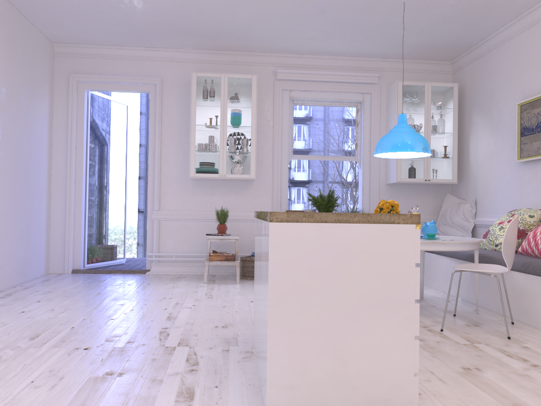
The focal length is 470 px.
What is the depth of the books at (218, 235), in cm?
573.2
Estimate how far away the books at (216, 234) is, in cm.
573.2
